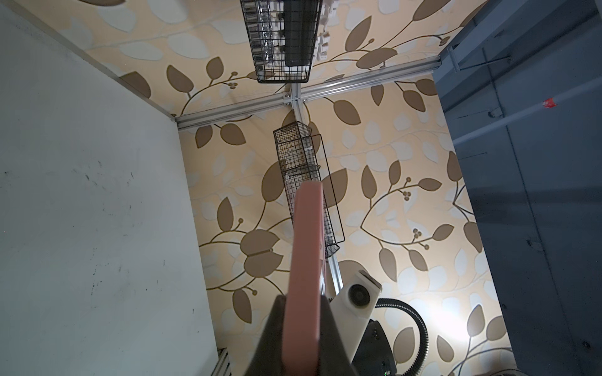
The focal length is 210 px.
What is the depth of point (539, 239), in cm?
232.2
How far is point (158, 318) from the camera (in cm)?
42.9
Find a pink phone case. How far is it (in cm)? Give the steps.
Pixel: (302, 310)
Opposite edges: (289, 277), (320, 279)
Size in the image = √((320 − 289)² + (279 − 277)²) = 31 px
Physical size ≈ 1.0 cm
Depth = focal length × physical size / size in the image = 210 × 1.0 / 31 = 6.8 cm
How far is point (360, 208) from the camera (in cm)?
73.0
